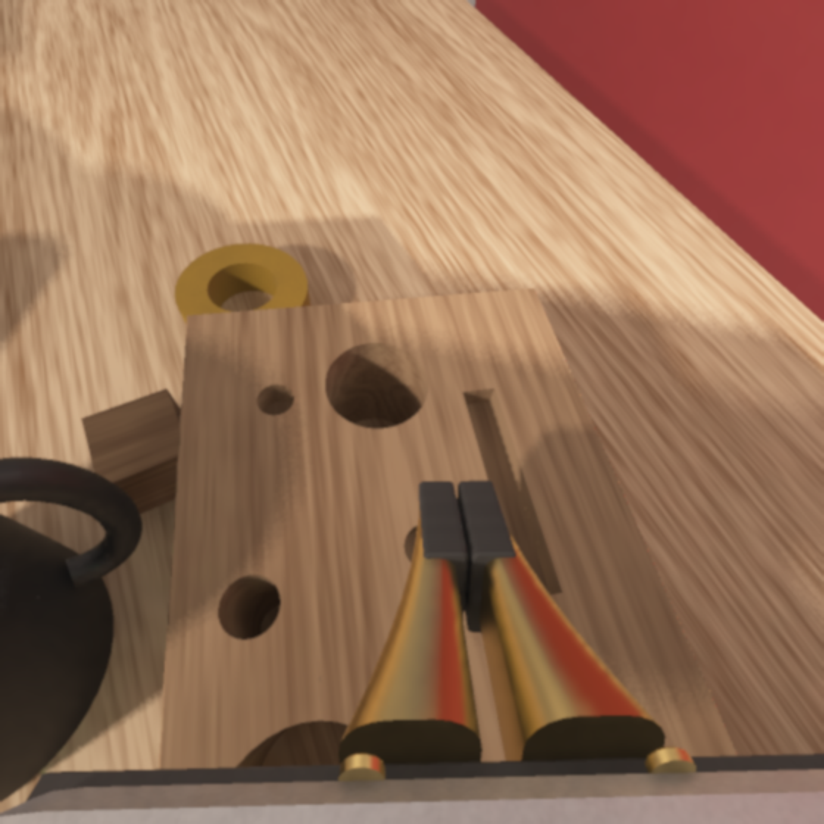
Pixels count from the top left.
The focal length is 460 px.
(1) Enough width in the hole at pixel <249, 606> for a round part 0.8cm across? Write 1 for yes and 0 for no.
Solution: 1
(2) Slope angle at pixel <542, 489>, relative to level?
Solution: about 0 degrees
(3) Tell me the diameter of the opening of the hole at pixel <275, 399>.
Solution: about 1.2cm
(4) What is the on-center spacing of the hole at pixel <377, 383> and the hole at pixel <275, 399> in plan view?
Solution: about 3.3cm
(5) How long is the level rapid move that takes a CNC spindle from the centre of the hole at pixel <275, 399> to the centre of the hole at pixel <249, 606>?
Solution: about 6.2cm
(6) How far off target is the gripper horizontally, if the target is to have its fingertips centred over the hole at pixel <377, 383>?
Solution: about 5.6cm
